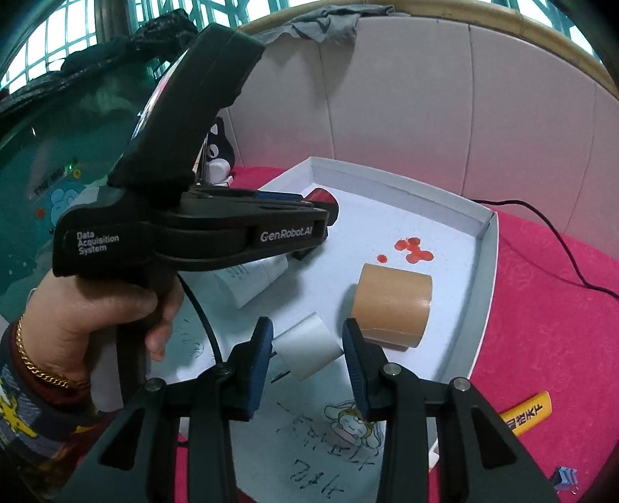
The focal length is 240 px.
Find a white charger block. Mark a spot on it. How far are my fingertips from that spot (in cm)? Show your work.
Where the fingertips would meet: pixel (309, 326), depth ≈ 12.9 cm
White charger block: pixel (306, 346), depth ≈ 10.6 cm
Ahead = object depth − fingertip depth = 10.6 − 12.9 = -2.3 cm
Right of the fingertips ≈ -0.2 cm
Down from the fingertips ≈ 0.3 cm
Distance = √(ahead² + right² + down²) = √((-2.3)² + (-0.2)² + 0.3²) = 2.3 cm
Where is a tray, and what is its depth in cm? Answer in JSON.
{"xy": [289, 454], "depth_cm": 11.5}
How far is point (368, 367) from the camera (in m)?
0.081
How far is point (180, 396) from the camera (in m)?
0.066
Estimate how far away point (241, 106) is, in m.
0.337
